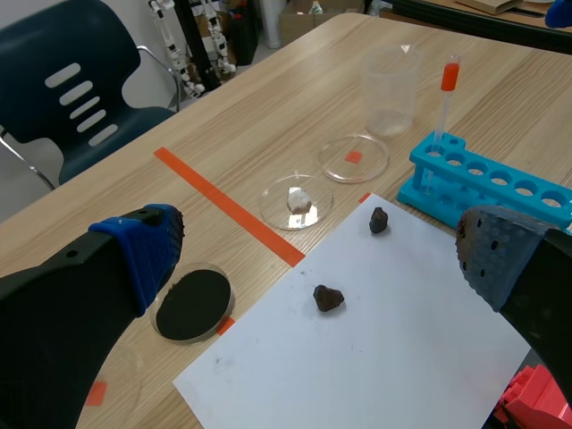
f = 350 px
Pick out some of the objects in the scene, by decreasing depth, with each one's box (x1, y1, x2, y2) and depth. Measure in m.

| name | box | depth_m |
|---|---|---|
| dark blue chair | [0, 0, 174, 189] | 0.981 |
| clear plastic beaker | [362, 45, 421, 136] | 0.482 |
| red plastic part | [345, 150, 363, 164] | 0.474 |
| petri dish | [318, 134, 390, 183] | 0.472 |
| petri dish | [258, 173, 333, 231] | 0.443 |
| blue test tube rack | [398, 133, 572, 230] | 0.392 |
| dark brown rock | [369, 207, 388, 234] | 0.379 |
| petri dish | [148, 263, 234, 344] | 0.368 |
| dark brown rock | [313, 285, 344, 312] | 0.330 |
| red plastic part | [85, 381, 107, 407] | 0.324 |
| white paper sheet | [173, 196, 529, 429] | 0.323 |
| petri dish | [77, 343, 142, 429] | 0.322 |
| red plastic part | [441, 63, 459, 92] | 0.299 |
| test tube | [425, 55, 460, 195] | 0.298 |
| red plastic part | [494, 365, 572, 429] | 0.259 |

